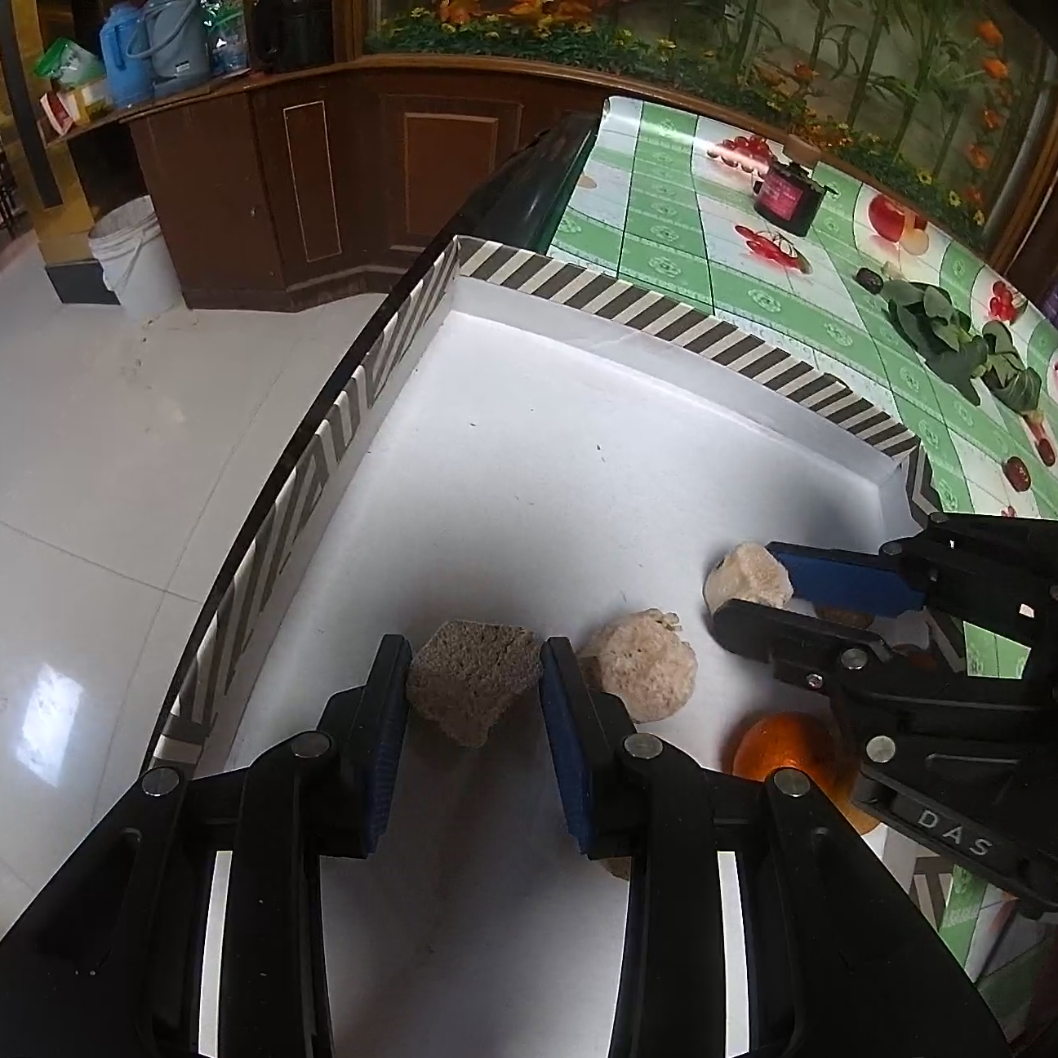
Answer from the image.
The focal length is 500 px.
Operator: I'd like to know the width of the brown rough chunk at (472, 669). [inches] Format: JSON
Robot: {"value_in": 1.2}
Operator: Looking at this photo, what's the depth of the brown rough chunk at (472, 669)? [inches] Format: JSON
Robot: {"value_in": 4.5}
